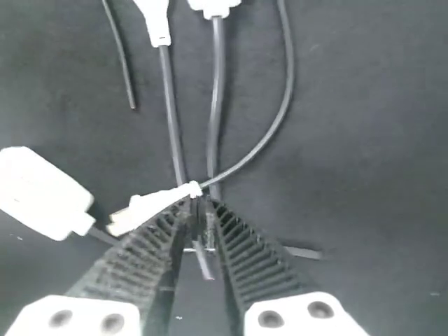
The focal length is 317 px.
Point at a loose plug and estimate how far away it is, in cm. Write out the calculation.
Position in the image: (150, 203)
Endpoints: (105, 226), (196, 181)
Size in the image = sqrt((196 - 105)^2 + (226 - 181)^2) = 102 px
Physical size: about 5.9 cm
Depth = focal length * physical size / size in the image = 317 * 5.9 / 102 = 18.3 cm
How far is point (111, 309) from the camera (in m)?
0.075
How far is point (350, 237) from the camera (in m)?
0.178
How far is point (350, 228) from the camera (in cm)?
17.7
